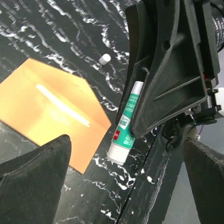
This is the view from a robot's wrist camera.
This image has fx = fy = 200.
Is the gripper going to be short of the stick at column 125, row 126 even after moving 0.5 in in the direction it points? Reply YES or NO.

YES

